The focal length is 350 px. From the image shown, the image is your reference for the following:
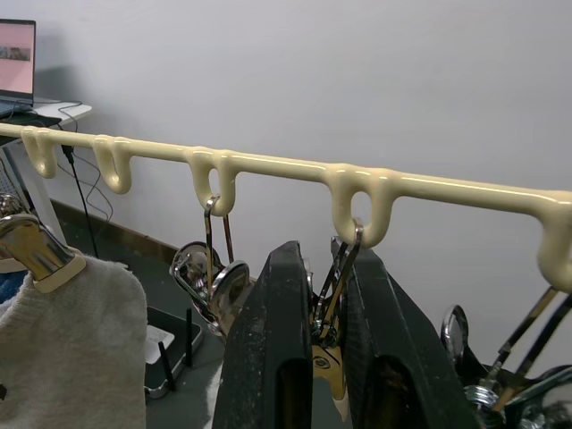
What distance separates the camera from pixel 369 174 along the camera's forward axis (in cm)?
7.1

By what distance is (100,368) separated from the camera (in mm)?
191

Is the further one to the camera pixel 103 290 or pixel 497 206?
pixel 103 290

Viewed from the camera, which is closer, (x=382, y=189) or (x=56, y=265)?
(x=382, y=189)

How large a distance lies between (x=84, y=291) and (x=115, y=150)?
0.345 ft

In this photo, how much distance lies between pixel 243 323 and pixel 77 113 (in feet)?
3.667

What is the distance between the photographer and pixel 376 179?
0.232 ft

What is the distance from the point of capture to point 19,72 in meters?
0.971

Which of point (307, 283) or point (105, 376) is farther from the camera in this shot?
point (105, 376)

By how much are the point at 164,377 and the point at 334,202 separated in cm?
103.9

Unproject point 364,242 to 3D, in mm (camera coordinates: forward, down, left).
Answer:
(76, 7, -17)

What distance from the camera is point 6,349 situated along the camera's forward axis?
0.522 feet

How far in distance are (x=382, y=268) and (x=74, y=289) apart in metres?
0.154

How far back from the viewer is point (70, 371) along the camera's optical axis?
18.1 centimetres

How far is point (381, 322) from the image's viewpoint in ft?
0.215

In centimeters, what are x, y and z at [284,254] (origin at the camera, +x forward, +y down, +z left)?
(8.4, 1.0, 0.0)

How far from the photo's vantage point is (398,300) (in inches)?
2.80

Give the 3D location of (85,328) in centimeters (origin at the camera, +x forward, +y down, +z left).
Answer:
(17.7, 6.1, 10.3)

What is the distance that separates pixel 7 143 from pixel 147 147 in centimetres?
95.3

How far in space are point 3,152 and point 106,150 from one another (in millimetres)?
964

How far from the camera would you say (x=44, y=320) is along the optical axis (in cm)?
16.2
